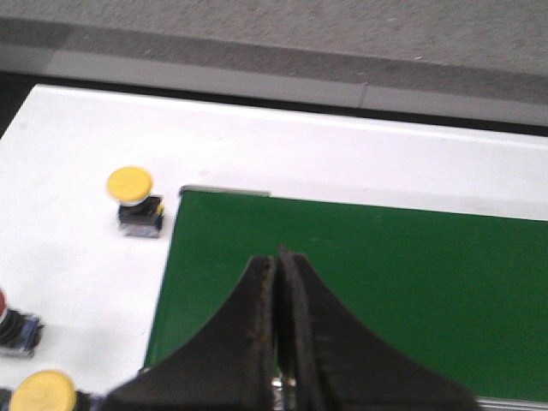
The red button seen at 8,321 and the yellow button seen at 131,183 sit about 13 cm from each other.
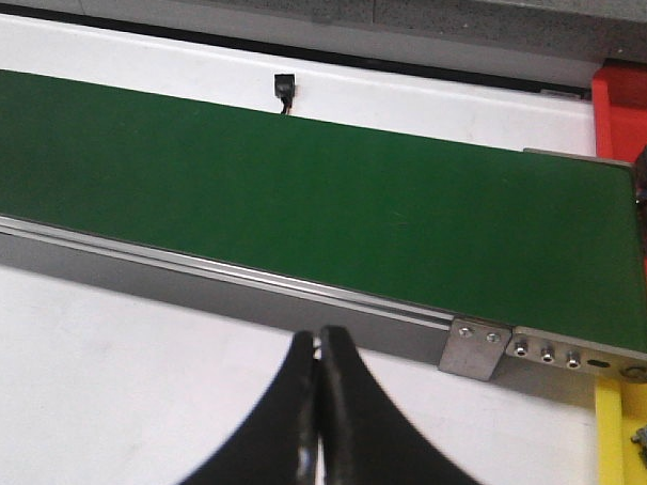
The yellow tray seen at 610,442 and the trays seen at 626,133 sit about 31 cm from each other.
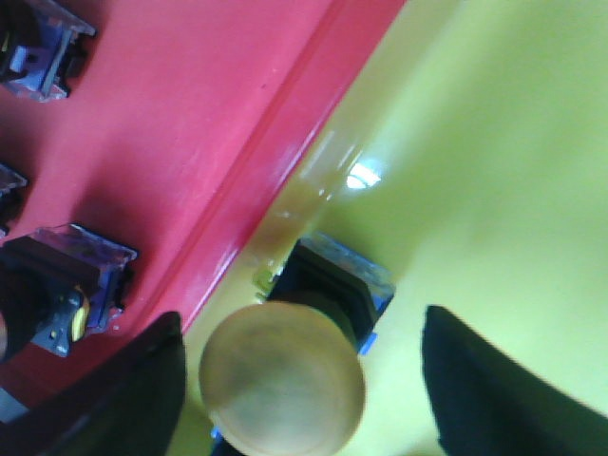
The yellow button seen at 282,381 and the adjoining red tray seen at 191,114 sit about 11 cm from each other.
